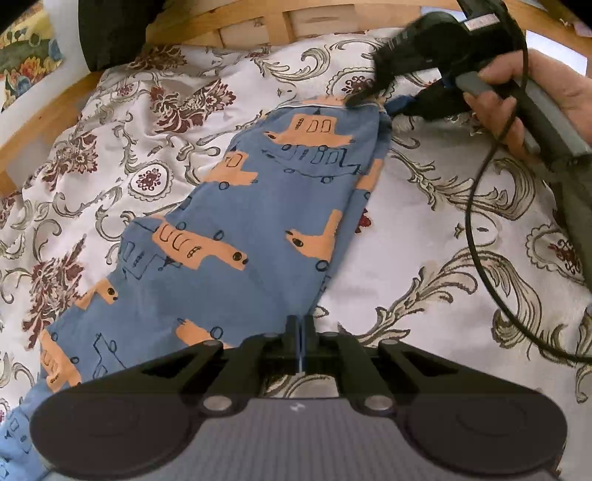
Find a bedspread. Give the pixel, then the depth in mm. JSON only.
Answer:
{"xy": [425, 259], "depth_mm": 182}

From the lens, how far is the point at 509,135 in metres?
0.150

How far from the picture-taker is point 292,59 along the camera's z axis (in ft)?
1.050

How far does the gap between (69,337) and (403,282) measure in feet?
0.979

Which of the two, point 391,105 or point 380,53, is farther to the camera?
point 391,105

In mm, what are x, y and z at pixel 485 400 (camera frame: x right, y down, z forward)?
(48, 37, 50)

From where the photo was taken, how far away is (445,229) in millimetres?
184

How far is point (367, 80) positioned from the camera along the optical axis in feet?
0.911

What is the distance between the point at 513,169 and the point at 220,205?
0.252 m

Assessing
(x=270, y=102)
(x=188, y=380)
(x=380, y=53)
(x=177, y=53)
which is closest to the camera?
(x=188, y=380)

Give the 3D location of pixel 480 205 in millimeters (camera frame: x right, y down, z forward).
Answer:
(138, -39, 171)

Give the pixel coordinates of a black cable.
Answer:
(468, 214)

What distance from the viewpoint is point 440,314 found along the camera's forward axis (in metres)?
0.157

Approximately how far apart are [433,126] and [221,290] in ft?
0.887

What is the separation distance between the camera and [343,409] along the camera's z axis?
57 millimetres

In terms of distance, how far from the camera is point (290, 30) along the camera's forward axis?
0.429 metres

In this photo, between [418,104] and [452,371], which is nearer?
[452,371]

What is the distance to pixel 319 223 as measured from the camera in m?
0.202

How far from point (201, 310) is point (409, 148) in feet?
0.805
